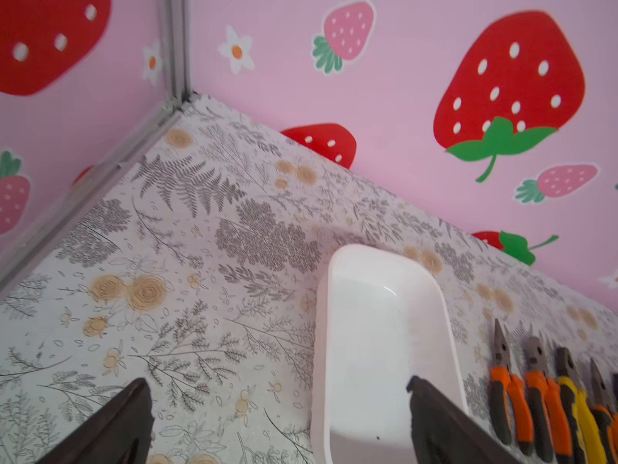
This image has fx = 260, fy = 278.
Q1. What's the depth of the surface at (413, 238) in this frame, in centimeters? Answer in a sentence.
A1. The surface at (413, 238) appears at a camera distance of 45.9 cm.

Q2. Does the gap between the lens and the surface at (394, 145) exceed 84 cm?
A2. No

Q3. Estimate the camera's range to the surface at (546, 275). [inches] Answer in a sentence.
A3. In this image, the depth of the surface at (546, 275) is roughly 21.2 in.

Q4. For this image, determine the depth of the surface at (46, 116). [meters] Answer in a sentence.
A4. The surface at (46, 116) is at a depth of 0.274 m.

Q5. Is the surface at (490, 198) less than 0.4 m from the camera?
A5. No

